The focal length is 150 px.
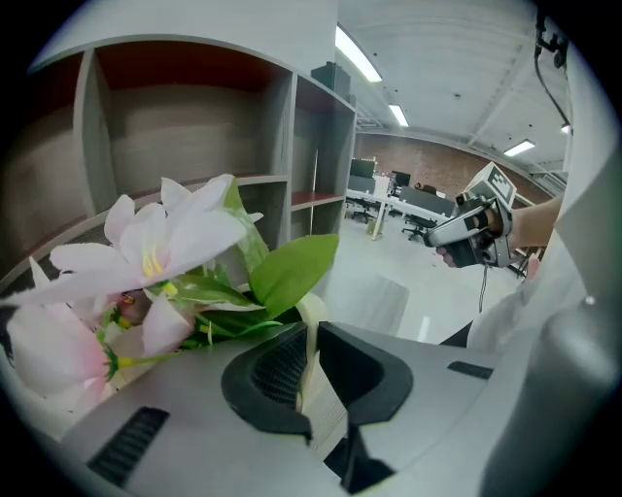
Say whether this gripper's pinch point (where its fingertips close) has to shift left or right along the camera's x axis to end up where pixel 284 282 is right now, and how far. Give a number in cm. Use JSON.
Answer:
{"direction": "left", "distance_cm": 2.6}

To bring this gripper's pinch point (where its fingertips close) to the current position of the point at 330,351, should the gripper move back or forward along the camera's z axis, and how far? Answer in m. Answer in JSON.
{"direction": "back", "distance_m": 0.025}

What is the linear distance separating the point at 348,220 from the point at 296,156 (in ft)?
9.724

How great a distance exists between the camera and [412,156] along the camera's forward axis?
11.236 feet

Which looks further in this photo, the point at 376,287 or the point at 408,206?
the point at 408,206

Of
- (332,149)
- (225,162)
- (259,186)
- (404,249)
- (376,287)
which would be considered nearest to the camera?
(225,162)

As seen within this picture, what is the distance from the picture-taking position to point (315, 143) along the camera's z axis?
44.4 cm

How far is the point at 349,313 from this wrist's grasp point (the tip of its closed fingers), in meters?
0.346

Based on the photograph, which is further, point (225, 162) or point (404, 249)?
point (404, 249)

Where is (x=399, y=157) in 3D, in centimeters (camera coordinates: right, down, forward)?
(269.5, -279.3, 366.2)

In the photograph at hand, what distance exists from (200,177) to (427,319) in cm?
184.2

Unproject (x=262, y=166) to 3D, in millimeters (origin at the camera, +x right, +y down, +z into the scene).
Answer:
(-112, -189, 301)

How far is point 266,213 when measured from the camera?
353 millimetres

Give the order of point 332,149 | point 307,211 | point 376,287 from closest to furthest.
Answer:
point 332,149 < point 376,287 < point 307,211

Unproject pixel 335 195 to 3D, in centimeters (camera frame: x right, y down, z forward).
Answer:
(8.1, -18.0, 47.4)

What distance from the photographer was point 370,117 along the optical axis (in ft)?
10.362

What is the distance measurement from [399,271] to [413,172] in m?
3.691

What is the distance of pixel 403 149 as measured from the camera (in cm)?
349.9

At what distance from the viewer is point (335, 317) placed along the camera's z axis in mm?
392

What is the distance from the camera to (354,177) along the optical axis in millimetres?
2347

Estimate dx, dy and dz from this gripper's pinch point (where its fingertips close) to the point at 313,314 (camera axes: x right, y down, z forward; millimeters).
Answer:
(-7, 0, 2)

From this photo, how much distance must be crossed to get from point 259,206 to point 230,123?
0.211 meters

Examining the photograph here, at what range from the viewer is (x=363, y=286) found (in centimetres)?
51.0

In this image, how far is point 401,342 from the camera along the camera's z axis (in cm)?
6.5

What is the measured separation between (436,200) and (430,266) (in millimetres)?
999

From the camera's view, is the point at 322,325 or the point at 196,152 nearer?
the point at 322,325

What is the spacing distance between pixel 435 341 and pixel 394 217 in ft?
11.729
